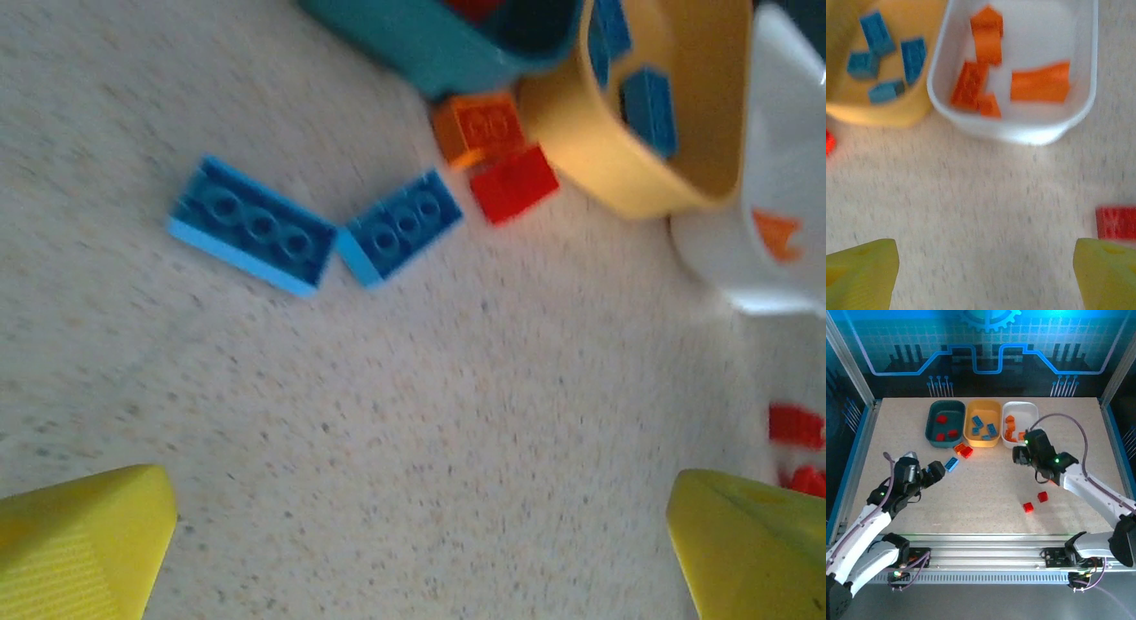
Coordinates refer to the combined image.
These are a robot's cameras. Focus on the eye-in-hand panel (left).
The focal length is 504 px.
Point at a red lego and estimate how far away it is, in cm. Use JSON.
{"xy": [514, 184], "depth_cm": 28.6}
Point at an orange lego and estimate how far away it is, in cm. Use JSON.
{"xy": [475, 126], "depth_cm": 28.4}
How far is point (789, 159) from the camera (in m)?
0.484
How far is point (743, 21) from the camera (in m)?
0.386
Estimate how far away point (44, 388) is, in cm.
18.0
